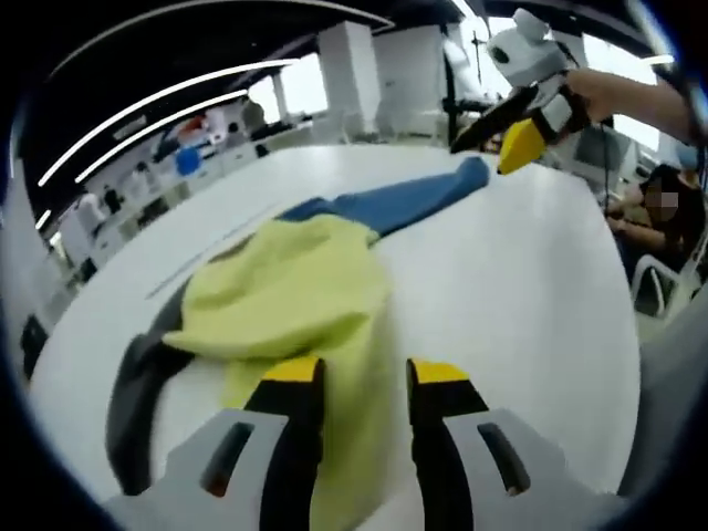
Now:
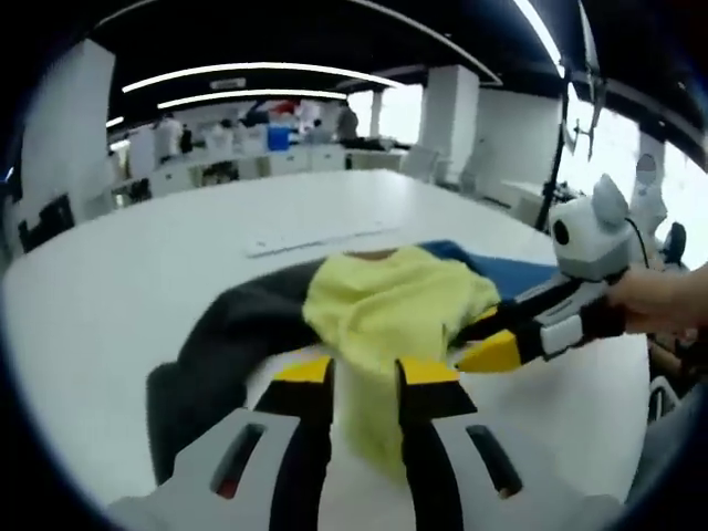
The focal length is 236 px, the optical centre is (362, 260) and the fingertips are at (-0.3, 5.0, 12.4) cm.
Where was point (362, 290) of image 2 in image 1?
[221, 293]
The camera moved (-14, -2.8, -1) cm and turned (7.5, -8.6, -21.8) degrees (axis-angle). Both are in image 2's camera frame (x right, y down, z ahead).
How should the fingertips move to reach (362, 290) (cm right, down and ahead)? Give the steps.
Same point in image 1: (221, 293)
Lens distortion: too large to triangulate
Depth by eye: about 24.5 cm
Right of the camera = (x - centre x) * depth / focal length = (362 - 362) * 24.5 / 236 = 0.0 cm
Down from the camera = (y - centre y) * depth / focal length = (290 - 260) * 24.5 / 236 = 3.1 cm
From the fingertips = (right, down, depth) - fingertips = (0.0, 3.1, 24.5) - (-0.3, 5.0, 12.4) = (0.3, -1.9, 12.1) cm
Is that point where the fingertips would close? no
